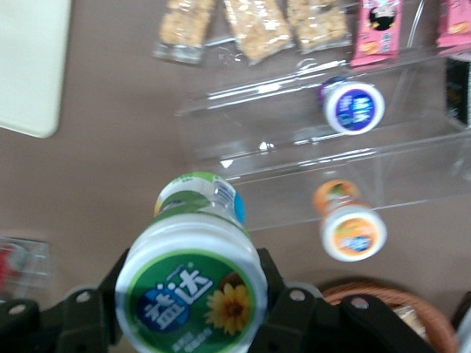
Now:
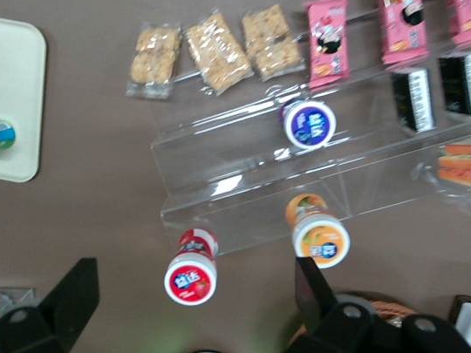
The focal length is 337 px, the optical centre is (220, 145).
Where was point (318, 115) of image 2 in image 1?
[366, 99]
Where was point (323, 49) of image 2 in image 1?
[373, 24]
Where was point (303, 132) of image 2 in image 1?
[346, 116]
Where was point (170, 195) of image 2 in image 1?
[190, 164]
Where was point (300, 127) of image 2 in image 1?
[343, 110]
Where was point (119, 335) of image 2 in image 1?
hidden
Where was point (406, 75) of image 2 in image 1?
[468, 63]
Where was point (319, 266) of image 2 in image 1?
[350, 257]
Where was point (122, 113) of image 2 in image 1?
[147, 75]
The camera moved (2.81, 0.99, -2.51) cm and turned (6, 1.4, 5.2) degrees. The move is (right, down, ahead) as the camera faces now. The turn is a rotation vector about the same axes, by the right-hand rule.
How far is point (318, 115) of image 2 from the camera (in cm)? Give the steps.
Same point in image 1: (366, 99)
Lens distortion: small
With the camera's turn undone = (366, 99) rotated by (-6, -1.4, -5.2) degrees = (352, 122)
Shift in x = 352 - 318 = 34 px
Pixels from centre = 352 - 220 = 132 px
Depth = (focal length * move right - pixels from centre * move ahead) / shift = (337 * 2.81 - 132 * (-2.51)) / 34 = (946.97 - (-331.32)) / 34 = 1278.29 / 34 = 37.6 cm
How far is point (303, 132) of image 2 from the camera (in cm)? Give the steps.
Same point in image 1: (346, 116)
Lens distortion: small
With the camera's turn undone = (346, 116) rotated by (-6, -1.4, -5.2) degrees = (335, 141)
Shift in x = 335 - 303 = 32 px
Pixels from centre = 335 - 220 = 115 px
Depth = (focal length * move right - pixels from centre * move ahead) / shift = (337 * 2.81 - 115 * (-2.51)) / 32 = (946.97 - (-288.65)) / 32 = 1235.62 / 32 = 38.6 cm
